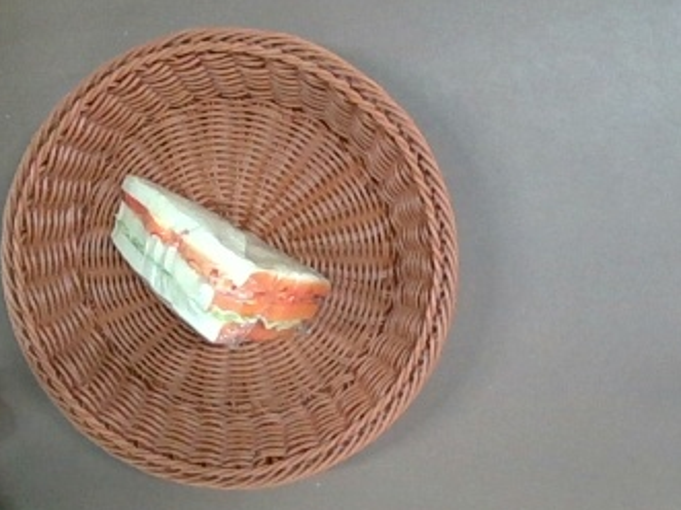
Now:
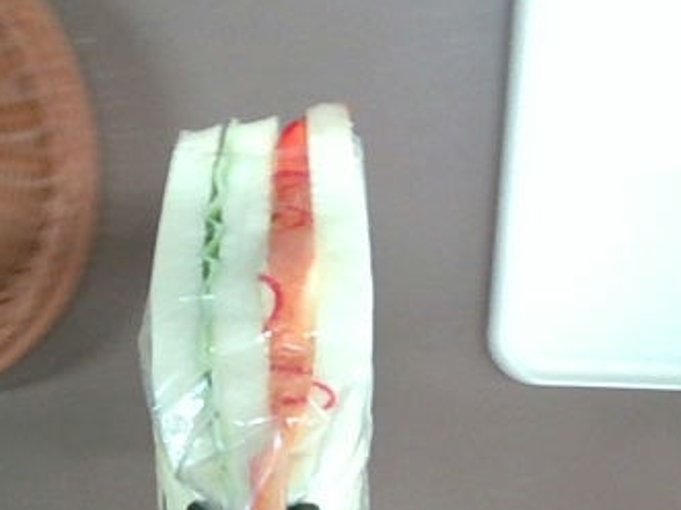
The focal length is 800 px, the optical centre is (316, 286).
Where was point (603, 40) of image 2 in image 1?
out of view
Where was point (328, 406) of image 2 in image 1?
moved
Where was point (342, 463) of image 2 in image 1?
moved
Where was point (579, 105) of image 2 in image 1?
out of view
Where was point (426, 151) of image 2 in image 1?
out of view
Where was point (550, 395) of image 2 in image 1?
out of view
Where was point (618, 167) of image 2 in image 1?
out of view
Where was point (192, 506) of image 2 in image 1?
on the gripper
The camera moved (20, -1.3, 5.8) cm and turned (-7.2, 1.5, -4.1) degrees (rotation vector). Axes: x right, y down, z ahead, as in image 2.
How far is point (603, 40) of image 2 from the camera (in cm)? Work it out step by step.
In image 1: out of view, so can't triangulate
Depth by eye ≈ 45.7 cm
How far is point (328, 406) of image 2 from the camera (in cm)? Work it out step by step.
In image 1: it moved, so can't triangulate
Depth by eye ≈ 16.4 cm
